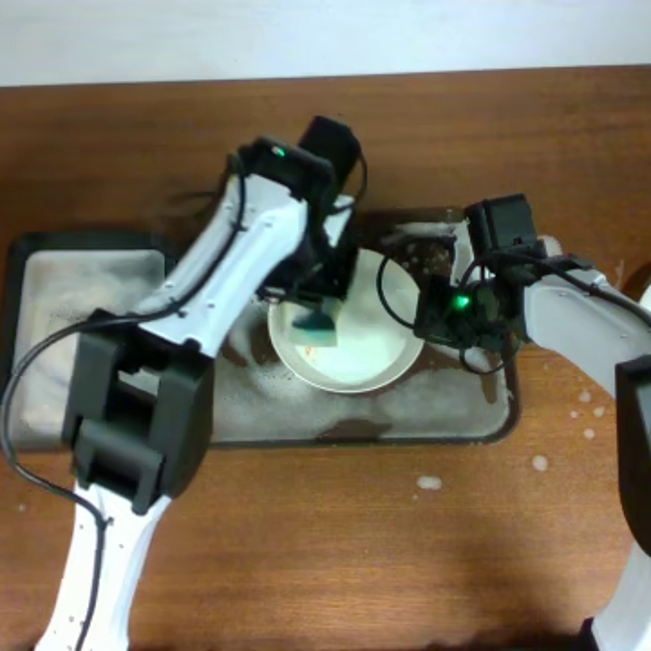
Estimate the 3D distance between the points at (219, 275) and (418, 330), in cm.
32.3
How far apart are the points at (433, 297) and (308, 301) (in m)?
0.131
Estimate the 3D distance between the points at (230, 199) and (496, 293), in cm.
24.4
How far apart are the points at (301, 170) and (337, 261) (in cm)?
18.6
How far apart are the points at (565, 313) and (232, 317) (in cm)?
25.5
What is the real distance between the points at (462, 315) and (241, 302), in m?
0.296
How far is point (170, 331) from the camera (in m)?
0.554
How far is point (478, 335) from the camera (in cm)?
84.2
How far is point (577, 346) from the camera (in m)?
0.625
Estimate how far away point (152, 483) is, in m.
0.572
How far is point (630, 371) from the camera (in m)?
0.502
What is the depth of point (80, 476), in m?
0.591
